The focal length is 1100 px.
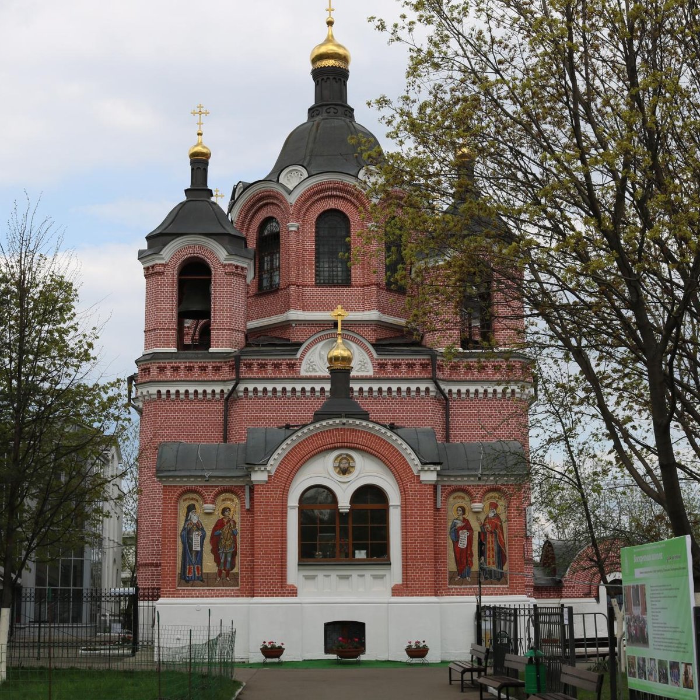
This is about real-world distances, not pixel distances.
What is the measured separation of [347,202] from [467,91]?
1426 cm

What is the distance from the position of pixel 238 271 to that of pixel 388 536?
8.20m

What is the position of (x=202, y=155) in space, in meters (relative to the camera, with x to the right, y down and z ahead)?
(-3.91, -5.16, 29.09)

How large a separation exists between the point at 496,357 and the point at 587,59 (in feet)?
12.7

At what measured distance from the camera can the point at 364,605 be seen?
70.4ft

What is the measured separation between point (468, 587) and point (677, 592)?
14003mm

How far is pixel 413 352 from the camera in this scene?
25.7 m

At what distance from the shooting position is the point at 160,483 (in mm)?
23469

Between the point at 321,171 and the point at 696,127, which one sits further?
the point at 321,171

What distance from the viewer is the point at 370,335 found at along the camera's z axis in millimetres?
26812

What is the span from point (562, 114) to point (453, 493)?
1091 cm

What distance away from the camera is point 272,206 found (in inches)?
1115

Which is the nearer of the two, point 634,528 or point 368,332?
point 634,528

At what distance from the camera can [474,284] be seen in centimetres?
1345

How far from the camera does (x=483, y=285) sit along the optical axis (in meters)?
13.8

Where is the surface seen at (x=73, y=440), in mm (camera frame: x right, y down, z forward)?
(-5775, 1884, 22938)

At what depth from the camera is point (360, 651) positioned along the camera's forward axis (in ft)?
68.6

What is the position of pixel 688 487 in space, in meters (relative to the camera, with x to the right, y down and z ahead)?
(7.47, 3.04, 24.20)

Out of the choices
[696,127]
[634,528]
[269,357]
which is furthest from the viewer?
[269,357]

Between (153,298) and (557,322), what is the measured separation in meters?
14.7

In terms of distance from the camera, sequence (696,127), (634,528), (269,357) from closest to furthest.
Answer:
(696,127) → (634,528) → (269,357)

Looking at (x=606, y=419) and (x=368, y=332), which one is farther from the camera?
(x=368, y=332)

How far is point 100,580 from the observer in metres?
44.2
